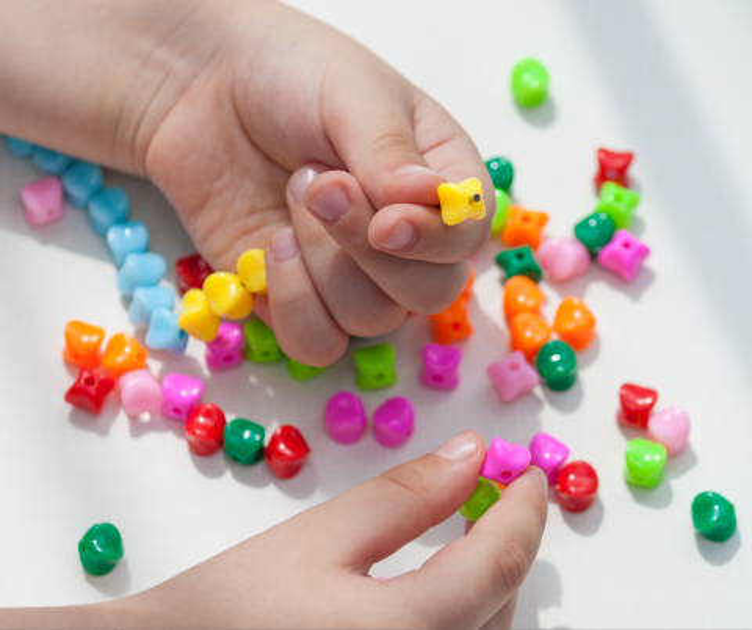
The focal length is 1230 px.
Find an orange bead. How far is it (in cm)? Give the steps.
Position in the image: (574, 323)
Endpoints: (566, 298), (583, 348)
Span in the image = √((583 − 566)² + (348 − 298)²) = 53 px
Real span ≈ 1.1 cm
Distance from the camera = focal length × real span / span in the image = 1230 × 1.1 / 53 = 25.5 cm
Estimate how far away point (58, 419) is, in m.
0.251
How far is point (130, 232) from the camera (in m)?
0.264
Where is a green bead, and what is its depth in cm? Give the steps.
Position in the image: (101, 549)
Endpoints: (93, 574), (108, 524)
Span in the image = √((108 − 93)² + (574 − 524)²) = 52 px
Real span ≈ 1.0 cm
Distance from the camera = focal length × real span / span in the image = 1230 × 1.0 / 52 = 23.7 cm
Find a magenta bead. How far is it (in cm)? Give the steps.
Position in the image: (513, 376)
Endpoints: (489, 375), (539, 378)
Span in the image = √((539 − 489)² + (378 − 375)²) = 50 px
Real span ≈ 1.0 cm
Distance from the camera = focal length × real span / span in the image = 1230 × 1.0 / 50 = 24.6 cm
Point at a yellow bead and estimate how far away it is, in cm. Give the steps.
Position in the image: (198, 317)
Endpoints: (187, 292), (209, 342)
Span in the image = √((209 − 187)² + (342 − 292)²) = 55 px
Real span ≈ 1.1 cm
Distance from the camera = focal length × real span / span in the image = 1230 × 1.1 / 55 = 24.6 cm
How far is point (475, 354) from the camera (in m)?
0.261
